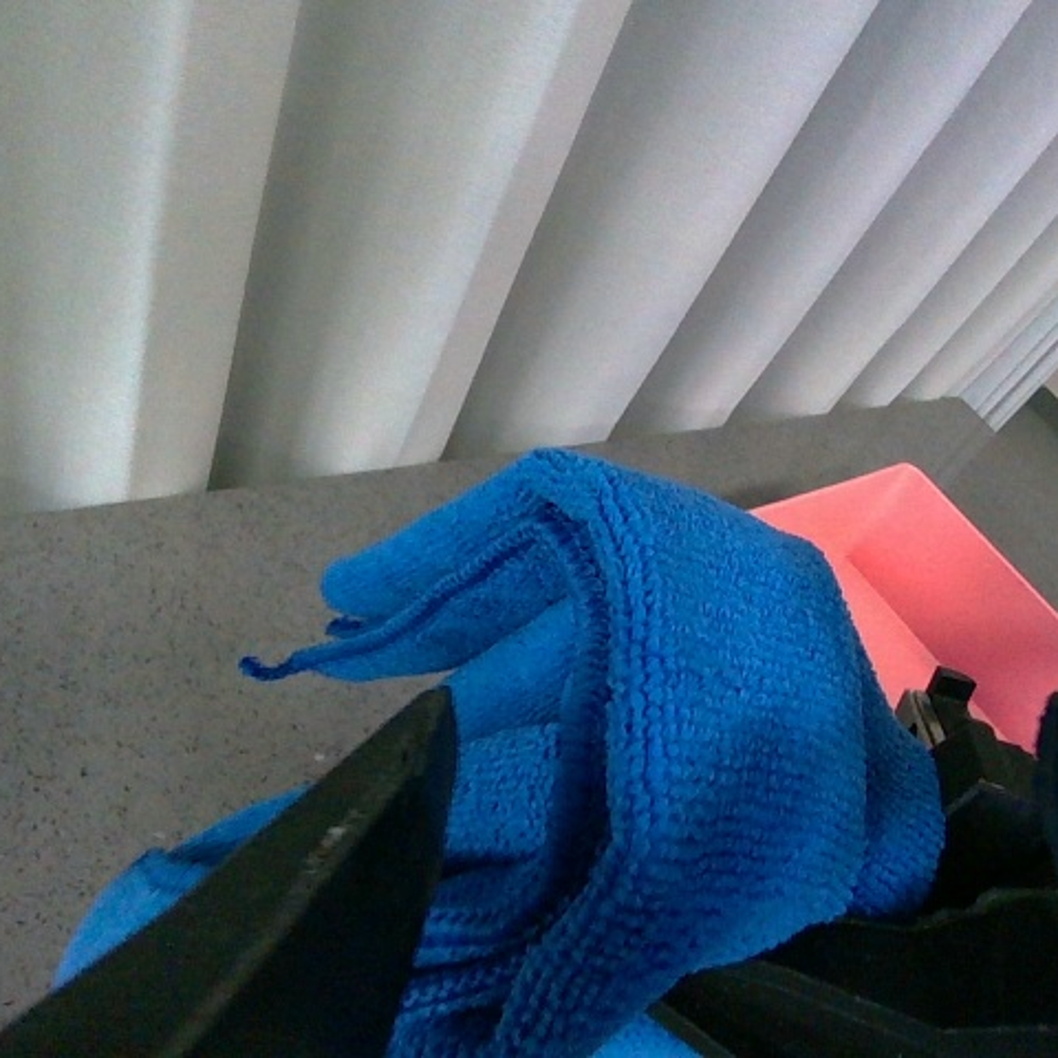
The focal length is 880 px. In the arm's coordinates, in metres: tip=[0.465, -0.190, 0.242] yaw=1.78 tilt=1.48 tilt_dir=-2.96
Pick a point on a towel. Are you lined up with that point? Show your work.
Towel: pixel (695, 783)
Going straight down, the gripper lands at: (733, 729)
Offset right in the picture: about -0.004 m
Offset up in the picture: about -0.007 m
Picture right, in the arm's axes = (cos(yaw), sin(yaw)) = (cos(1.78), sin(1.78)) = (-0.208, 0.978)
Picture up, in the arm's axes = (-sin(yaw), cos(yaw)) = (-0.978, -0.208)
Move = offset right * picture right + offset up * picture up = -0.004 * (-0.208, 0.978) + (-0.007) * (-0.978, -0.208) = (0.008, -0.002) m
Goal = tip + move = (0.465, -0.190) + (0.008, -0.002) = (0.473, -0.192) m
Distance to move = sqrt(0.008^2 + (-0.002)^2) = 0.008 m
Lined up (within 0.02 m)? 0.008 < 0.02, so yes
